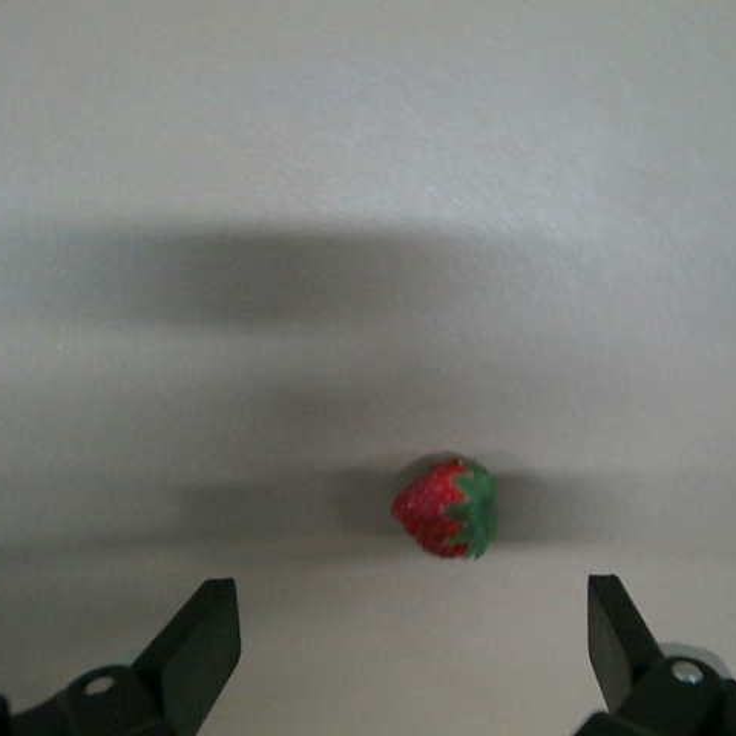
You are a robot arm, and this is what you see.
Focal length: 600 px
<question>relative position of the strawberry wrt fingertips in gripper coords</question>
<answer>1 cm right, 1 cm up and 3 cm forward</answer>
